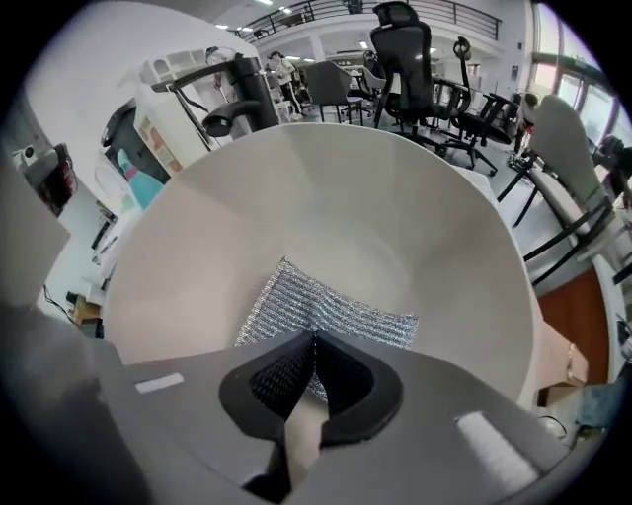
deeper of point [391, 156] and point [303, 119]: Point [303, 119].
estimated depth of point [336, 131]: 127 millimeters.
camera depth of point [413, 166]: 127 millimeters.
range point [410, 166] to point [413, 166]: 3 millimeters.
point [307, 133] distance from lens: 131 millimeters.
lens-to-point [410, 166] distance: 129 millimeters.
